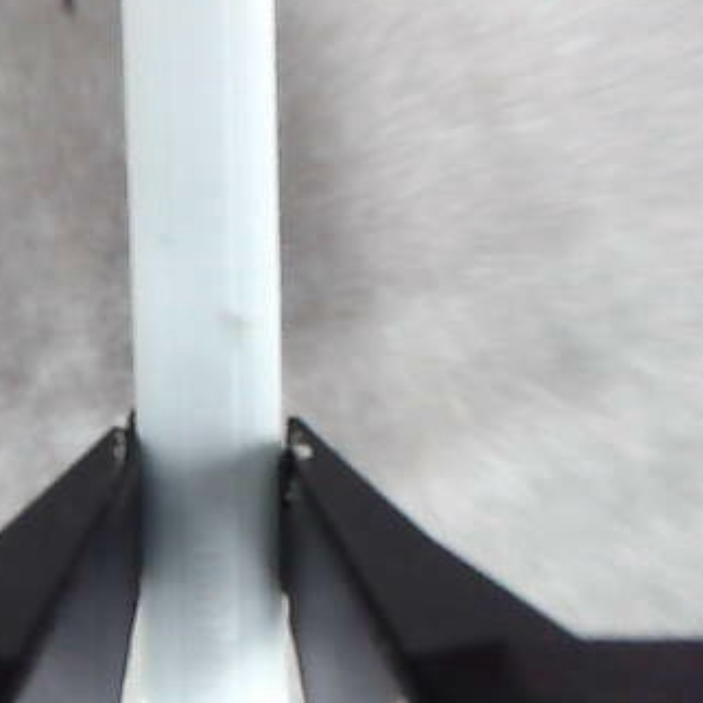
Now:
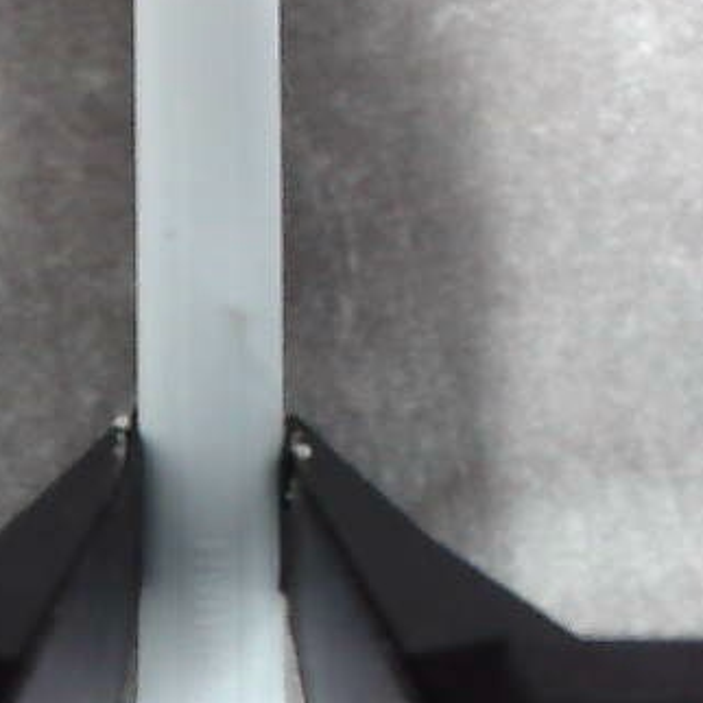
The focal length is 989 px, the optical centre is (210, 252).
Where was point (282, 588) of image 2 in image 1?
moved
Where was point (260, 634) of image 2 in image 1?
moved
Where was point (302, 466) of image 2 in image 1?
on the gripper
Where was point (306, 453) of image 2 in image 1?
on the gripper
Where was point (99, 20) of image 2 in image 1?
out of view
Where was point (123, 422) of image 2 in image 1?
on the gripper
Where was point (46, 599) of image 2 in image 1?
on the gripper
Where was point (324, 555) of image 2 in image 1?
on the gripper
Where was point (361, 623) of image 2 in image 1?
on the gripper
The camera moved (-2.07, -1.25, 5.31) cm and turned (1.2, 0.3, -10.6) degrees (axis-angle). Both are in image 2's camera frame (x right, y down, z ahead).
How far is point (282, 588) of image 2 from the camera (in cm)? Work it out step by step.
Match in image 1: it moved, so can't triangulate
Depth ≈ 12.1 cm
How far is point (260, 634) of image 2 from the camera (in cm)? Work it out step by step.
Match in image 1: it moved, so can't triangulate
Depth ≈ 11.8 cm
